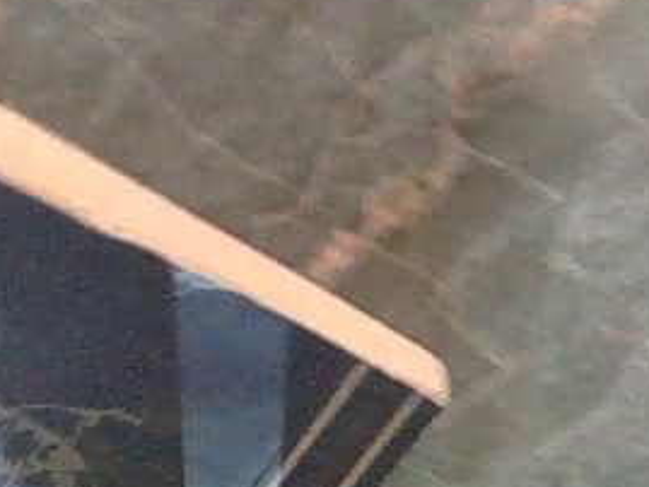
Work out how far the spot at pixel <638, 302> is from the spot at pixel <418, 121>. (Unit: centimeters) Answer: 2.6 centimeters
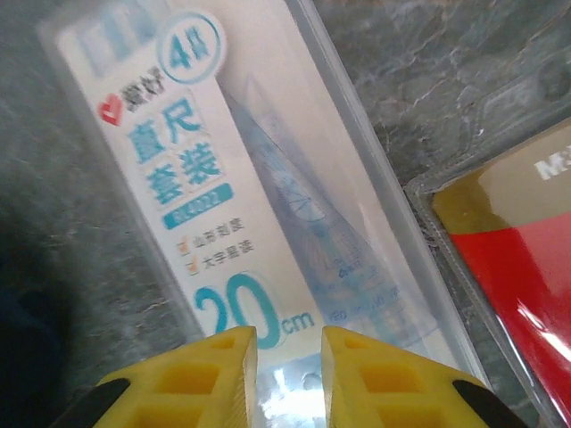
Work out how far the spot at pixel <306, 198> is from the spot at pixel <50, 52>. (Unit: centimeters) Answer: 10.9 centimeters
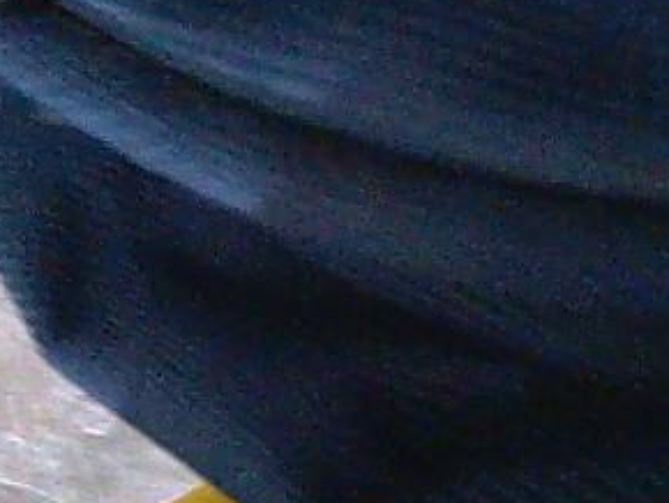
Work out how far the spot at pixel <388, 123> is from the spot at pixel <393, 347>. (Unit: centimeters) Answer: 2.1 centimeters
